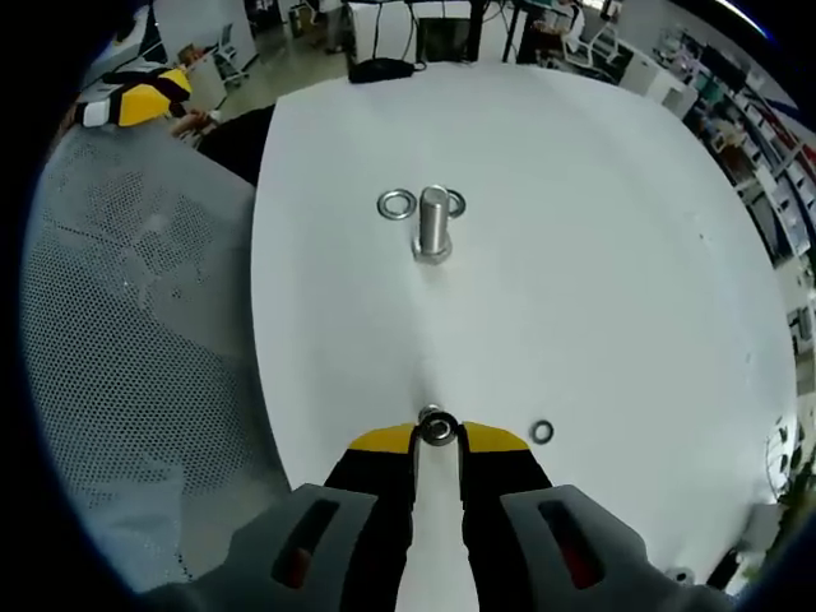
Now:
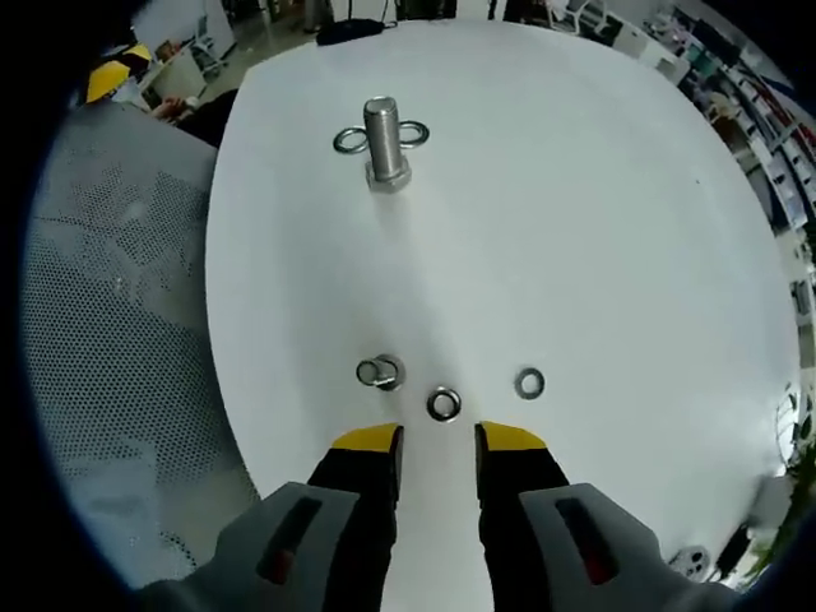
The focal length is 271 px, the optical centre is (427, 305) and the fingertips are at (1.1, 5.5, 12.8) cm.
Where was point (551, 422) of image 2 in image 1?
[556, 459]
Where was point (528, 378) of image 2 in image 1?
[540, 427]
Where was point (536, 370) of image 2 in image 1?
[546, 421]
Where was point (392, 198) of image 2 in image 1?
[435, 269]
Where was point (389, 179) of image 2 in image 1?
[434, 254]
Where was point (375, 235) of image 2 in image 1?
[420, 304]
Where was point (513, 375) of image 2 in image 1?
[528, 426]
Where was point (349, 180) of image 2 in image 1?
[394, 247]
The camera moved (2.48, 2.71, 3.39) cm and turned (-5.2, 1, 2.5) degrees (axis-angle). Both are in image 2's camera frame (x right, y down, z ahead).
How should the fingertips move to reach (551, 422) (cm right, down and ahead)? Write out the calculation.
Match in image 1: (556, 459)
Lens distortion: too large to triangulate
Depth ≈ 14.4 cm
Right of the camera ≈ 7.7 cm
Down from the camera ≈ 7.3 cm
From the fingertips = (right, down, depth) - fingertips = (7.7, 7.3, 14.4) - (1.1, 5.5, 12.8) = (6.6, 1.8, 1.6) cm
Between the fingers? no
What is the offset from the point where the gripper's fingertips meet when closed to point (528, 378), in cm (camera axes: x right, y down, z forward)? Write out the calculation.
Match in image 1: (540, 427)
Lens distortion: too large to triangulate
Depth ≈ 15.1 cm
Right of the camera ≈ 6.1 cm
Down from the camera ≈ 4.4 cm
From the fingertips = (right, down, depth) - fingertips = (6.1, 4.4, 15.1) - (1.1, 5.5, 12.8) = (5.0, -1.1, 2.3) cm
Between the fingers? no
